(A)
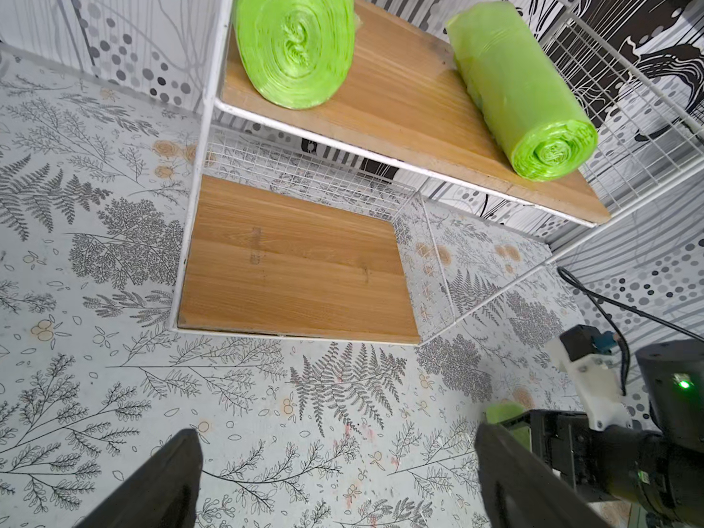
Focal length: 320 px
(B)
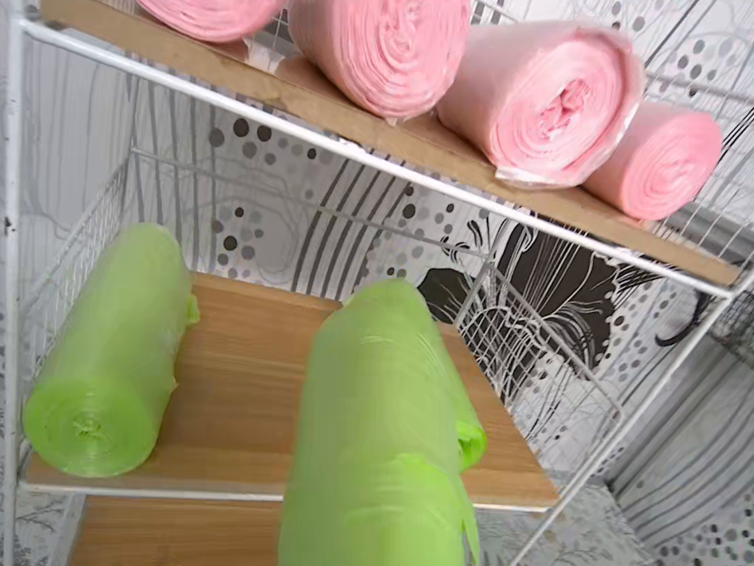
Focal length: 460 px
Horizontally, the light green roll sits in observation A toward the right.
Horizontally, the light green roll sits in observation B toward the left.
